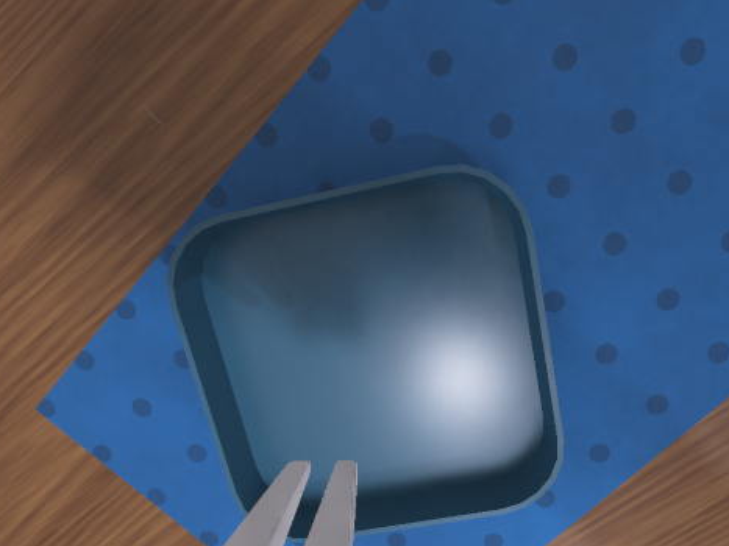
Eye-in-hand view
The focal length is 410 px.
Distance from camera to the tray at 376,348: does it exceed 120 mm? Yes
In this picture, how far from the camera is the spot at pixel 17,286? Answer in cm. 20.2 cm
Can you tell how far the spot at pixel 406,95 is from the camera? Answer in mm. 166 mm
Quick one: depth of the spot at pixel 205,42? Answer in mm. 178 mm
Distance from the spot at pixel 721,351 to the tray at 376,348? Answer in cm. 14.9 cm
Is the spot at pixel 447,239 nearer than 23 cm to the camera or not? Yes
